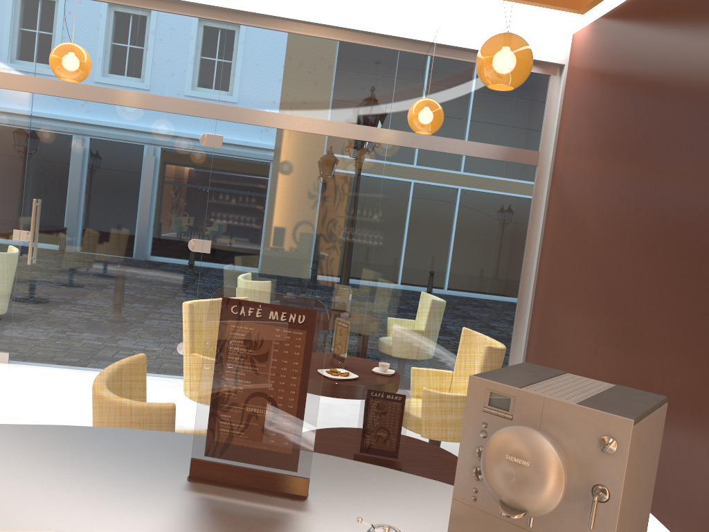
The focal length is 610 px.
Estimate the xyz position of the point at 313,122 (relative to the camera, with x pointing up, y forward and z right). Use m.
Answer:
(1.37, 5.86, -0.39)

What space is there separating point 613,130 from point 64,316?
5133mm

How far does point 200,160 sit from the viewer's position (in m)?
5.78

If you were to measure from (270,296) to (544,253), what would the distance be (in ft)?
17.1

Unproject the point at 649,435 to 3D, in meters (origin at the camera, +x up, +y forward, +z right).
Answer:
(-0.28, 1.00, 0.48)

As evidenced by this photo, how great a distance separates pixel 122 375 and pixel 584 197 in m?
4.27

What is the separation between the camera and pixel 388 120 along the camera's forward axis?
235 inches

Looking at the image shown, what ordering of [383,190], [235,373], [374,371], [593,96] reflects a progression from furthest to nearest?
[383,190] > [593,96] > [374,371] > [235,373]

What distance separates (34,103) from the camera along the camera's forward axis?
557 centimetres

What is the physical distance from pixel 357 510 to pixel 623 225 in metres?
4.10

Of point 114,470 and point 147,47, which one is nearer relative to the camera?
point 114,470

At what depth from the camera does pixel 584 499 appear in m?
0.94

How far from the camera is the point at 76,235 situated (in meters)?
5.70

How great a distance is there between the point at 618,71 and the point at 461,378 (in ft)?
9.34

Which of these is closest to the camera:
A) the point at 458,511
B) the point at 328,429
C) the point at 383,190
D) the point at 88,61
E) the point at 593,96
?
the point at 458,511

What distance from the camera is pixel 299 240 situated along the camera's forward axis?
19.5ft

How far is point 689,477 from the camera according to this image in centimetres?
354

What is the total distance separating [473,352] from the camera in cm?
456

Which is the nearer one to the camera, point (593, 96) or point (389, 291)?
point (593, 96)

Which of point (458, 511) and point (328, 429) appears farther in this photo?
point (328, 429)

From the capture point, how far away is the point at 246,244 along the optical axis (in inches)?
232

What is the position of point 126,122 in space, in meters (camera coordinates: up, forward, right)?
(1.32, 5.67, -2.11)

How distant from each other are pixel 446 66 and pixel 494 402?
5444 millimetres
